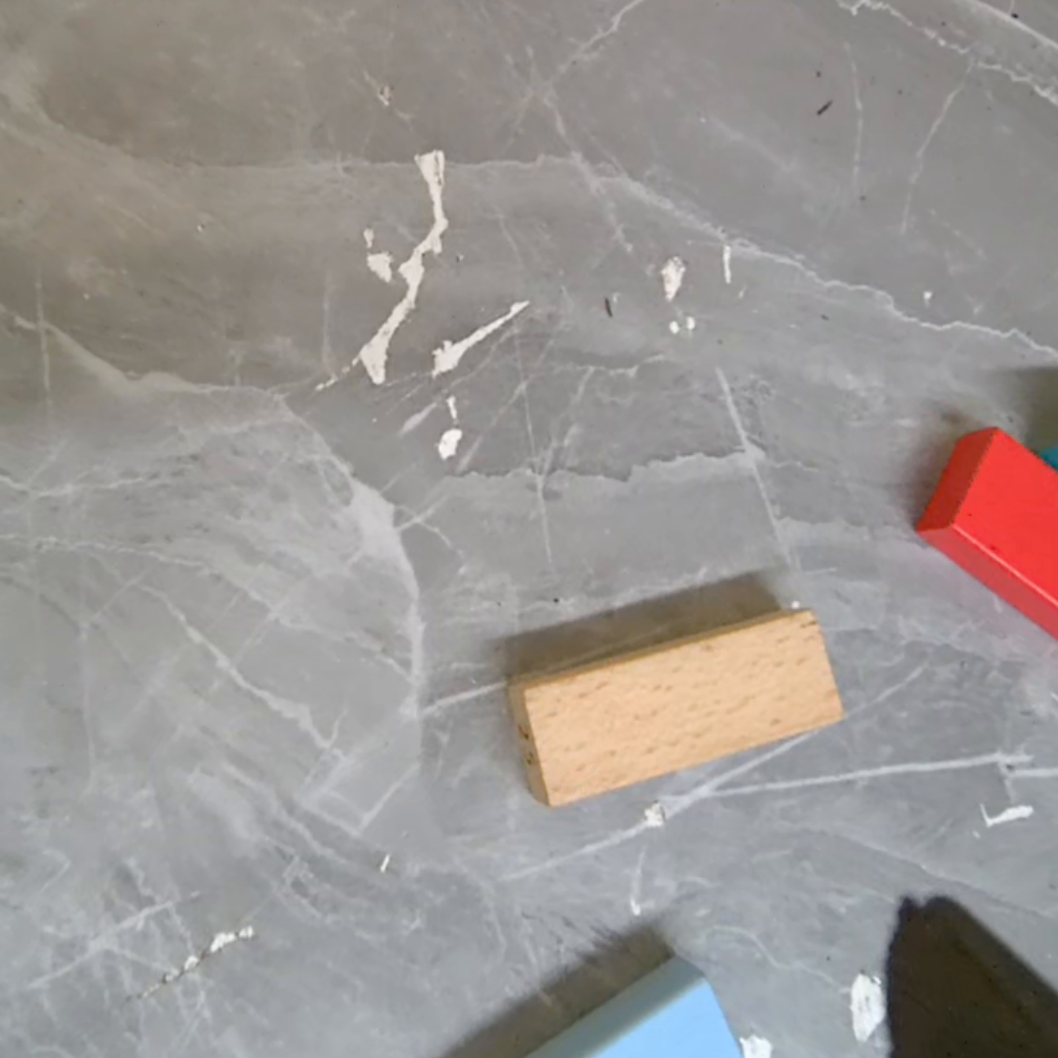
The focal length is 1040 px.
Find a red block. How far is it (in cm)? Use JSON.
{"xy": [1009, 521], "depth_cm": 25.9}
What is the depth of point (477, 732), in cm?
24.3
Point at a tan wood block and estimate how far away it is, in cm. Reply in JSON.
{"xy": [645, 715], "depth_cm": 23.5}
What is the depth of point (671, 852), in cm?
24.3
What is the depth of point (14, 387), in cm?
24.3
